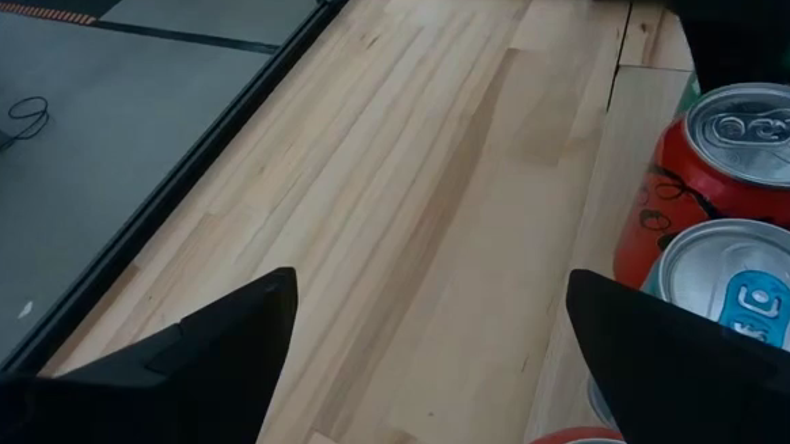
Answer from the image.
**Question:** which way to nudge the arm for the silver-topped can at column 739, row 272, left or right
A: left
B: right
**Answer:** B

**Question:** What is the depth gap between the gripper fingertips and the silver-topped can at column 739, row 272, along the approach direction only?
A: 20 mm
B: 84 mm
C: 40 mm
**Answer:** A

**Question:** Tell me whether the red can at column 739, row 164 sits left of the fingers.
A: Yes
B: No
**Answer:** B

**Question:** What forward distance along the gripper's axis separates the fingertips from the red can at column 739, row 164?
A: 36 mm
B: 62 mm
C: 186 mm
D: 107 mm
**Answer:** B

